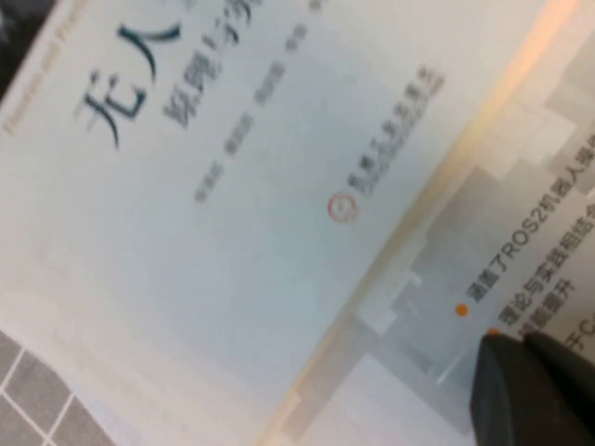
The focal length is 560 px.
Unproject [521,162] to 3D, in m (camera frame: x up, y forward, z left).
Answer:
(0.021, 0.159, -0.063)

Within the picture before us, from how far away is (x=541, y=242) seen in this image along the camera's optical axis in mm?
160

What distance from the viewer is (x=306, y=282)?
0.568 feet

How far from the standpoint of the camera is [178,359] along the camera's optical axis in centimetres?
18.5

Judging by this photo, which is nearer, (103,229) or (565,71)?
(565,71)

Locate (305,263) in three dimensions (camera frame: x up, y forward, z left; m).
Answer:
(-0.009, 0.174, -0.003)

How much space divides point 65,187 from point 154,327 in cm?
6.8

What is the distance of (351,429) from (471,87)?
0.110m

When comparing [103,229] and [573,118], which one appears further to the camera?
[103,229]

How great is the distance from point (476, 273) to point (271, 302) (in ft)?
0.202

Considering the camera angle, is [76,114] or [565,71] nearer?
[565,71]

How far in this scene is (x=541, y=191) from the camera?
159 millimetres

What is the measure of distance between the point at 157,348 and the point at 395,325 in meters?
0.079

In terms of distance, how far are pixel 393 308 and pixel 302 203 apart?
0.140 ft

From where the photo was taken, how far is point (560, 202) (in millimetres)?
159

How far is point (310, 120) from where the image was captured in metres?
0.144

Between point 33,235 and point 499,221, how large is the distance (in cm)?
16.6

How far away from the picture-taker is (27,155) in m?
0.222

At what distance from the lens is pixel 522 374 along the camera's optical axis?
0.100 m

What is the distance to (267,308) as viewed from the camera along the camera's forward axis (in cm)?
17.5

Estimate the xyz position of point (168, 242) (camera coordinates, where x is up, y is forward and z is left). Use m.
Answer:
(-0.002, 0.189, 0.043)
